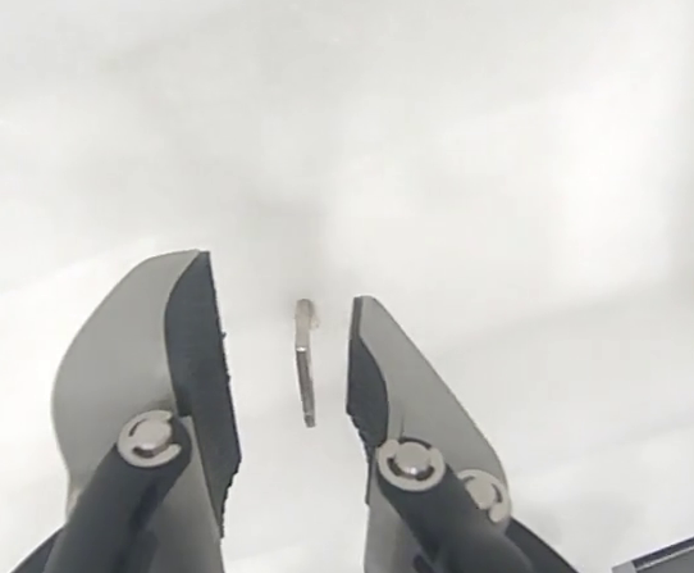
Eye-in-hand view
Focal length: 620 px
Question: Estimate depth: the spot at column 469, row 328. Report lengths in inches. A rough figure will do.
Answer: Roughly 7in.

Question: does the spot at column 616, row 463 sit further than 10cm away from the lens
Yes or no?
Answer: yes

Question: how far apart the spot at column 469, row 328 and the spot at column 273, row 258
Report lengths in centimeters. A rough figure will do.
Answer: My estimate is 6cm.

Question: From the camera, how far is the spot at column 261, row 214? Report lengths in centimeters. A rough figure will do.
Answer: Looks like 14cm.

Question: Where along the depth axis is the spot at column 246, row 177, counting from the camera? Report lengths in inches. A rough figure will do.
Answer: Its depth is about 5in.

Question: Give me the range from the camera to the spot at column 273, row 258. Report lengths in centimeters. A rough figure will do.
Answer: Its depth is about 15cm.

